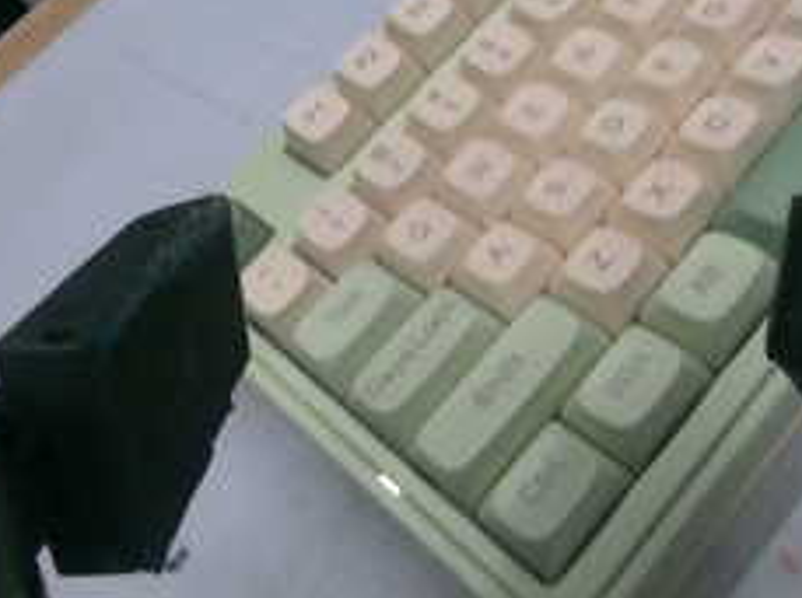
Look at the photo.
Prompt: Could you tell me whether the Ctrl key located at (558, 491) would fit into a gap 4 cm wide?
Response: yes

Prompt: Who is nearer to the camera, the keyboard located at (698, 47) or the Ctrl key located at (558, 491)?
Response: Ctrl key

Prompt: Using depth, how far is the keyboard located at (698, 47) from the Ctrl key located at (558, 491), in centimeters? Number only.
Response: 10.4

